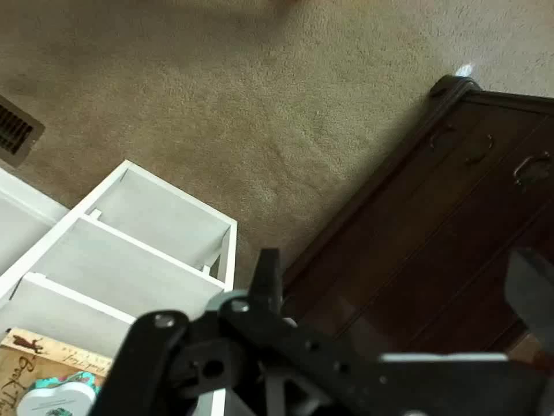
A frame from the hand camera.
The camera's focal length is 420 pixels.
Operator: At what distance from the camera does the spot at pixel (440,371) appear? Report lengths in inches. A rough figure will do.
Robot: roughly 4 inches
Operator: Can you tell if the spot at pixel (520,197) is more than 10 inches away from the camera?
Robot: yes
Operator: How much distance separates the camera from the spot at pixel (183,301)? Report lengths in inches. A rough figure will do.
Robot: roughly 35 inches
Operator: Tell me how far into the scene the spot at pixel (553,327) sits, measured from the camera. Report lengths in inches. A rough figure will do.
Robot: roughly 5 inches
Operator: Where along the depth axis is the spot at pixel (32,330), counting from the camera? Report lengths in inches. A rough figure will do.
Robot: roughly 25 inches
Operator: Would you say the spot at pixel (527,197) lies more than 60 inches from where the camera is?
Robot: no
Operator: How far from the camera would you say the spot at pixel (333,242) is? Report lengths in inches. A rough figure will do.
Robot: roughly 44 inches
